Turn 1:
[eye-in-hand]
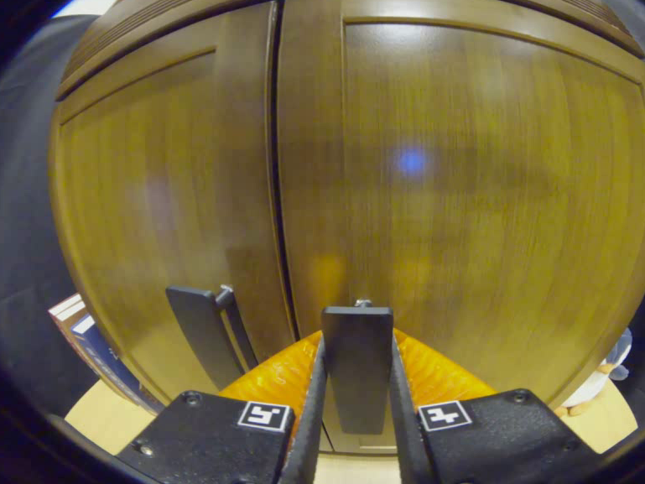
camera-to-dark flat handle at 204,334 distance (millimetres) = 135
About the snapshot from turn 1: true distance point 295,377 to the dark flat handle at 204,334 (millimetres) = 64
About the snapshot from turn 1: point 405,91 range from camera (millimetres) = 105
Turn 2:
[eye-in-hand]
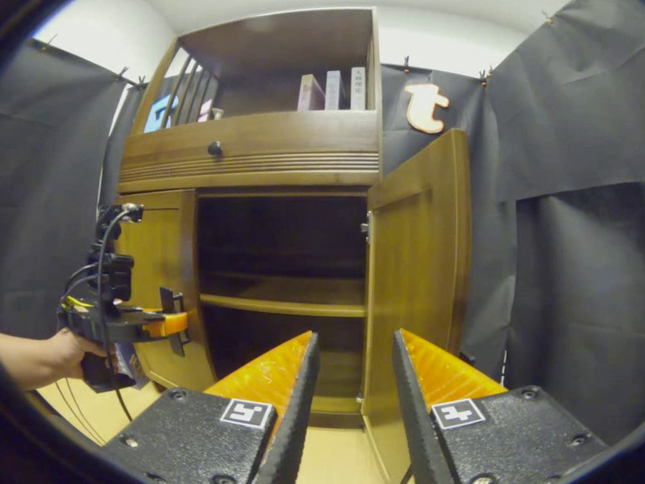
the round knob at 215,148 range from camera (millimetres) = 423
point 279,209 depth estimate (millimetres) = 804
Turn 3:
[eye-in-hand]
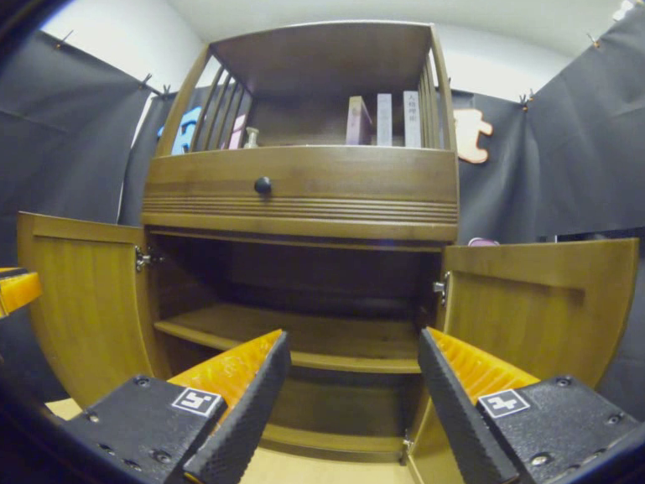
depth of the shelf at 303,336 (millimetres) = 522
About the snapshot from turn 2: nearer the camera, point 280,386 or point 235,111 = point 280,386
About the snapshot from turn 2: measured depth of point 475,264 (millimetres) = 983
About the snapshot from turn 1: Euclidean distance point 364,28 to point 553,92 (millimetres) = 114
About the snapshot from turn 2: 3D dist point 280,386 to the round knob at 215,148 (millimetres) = 449
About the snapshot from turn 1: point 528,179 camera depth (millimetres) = 106
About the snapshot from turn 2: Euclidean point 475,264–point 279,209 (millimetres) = 813
